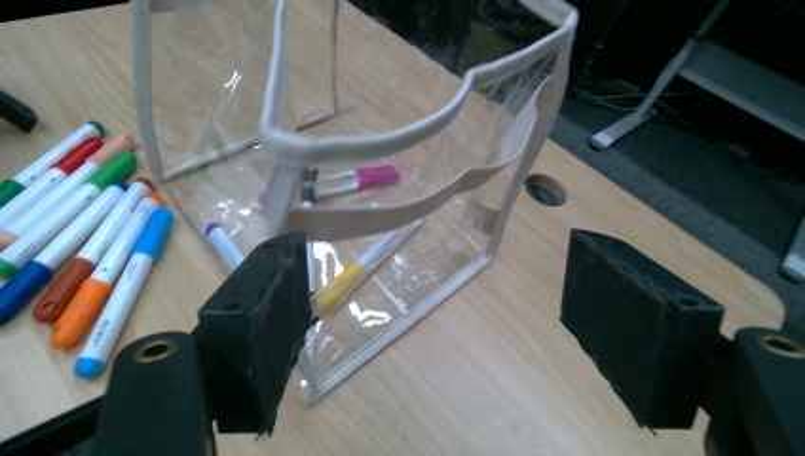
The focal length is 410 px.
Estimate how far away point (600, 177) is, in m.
0.487
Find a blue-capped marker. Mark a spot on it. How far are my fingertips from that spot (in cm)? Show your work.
Where the fingertips would meet: pixel (434, 252), depth ≈ 11.2 cm
Blue-capped marker: pixel (147, 249), depth ≈ 30.7 cm
Ahead = object depth − fingertip depth = 30.7 − 11.2 = 19.5 cm
Right of the fingertips ≈ -19.9 cm
Down from the fingertips ≈ 1.0 cm
Total distance = √(ahead² + right² + down²) = √(19.5² + (-19.9)² + 1.0²) = 27.9 cm
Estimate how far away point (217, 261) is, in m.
0.329
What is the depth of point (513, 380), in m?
0.311
